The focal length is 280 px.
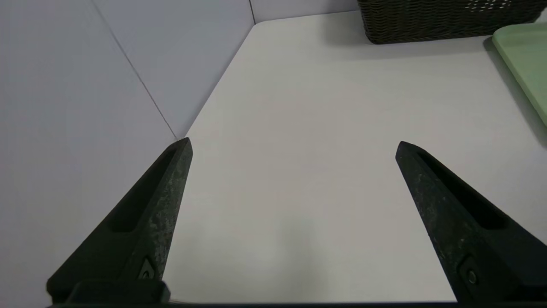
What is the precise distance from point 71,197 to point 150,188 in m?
0.213

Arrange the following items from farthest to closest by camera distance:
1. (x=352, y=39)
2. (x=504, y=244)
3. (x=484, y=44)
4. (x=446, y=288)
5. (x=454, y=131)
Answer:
(x=352, y=39) → (x=484, y=44) → (x=454, y=131) → (x=446, y=288) → (x=504, y=244)

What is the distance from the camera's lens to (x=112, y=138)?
0.287 m

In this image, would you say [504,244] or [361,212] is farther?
[361,212]

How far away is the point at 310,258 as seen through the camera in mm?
243

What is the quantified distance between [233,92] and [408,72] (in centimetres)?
27.0

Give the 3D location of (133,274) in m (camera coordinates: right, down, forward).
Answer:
(-0.034, 0.029, 0.067)

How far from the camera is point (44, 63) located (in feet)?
0.724

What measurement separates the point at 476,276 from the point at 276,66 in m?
0.462

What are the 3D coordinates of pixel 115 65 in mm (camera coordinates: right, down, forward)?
(-165, -95, 287)

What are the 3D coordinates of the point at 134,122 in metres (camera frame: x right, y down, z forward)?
(-0.159, -0.038, 0.315)

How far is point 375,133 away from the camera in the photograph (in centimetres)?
32.9

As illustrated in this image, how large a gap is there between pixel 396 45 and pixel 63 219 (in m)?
0.504

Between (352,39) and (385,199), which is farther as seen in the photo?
(352,39)

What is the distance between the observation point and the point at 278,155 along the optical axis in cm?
33.9

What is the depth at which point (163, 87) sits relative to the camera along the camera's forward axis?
0.359 meters

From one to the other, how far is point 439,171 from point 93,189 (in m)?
0.291

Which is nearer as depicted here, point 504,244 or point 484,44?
point 504,244

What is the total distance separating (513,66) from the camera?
34.2cm

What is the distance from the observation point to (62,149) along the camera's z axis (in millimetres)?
237

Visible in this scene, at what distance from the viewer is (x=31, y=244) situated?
8.54 inches

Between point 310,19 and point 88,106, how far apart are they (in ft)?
1.626

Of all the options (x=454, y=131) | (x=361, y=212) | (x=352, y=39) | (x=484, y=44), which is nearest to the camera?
(x=361, y=212)
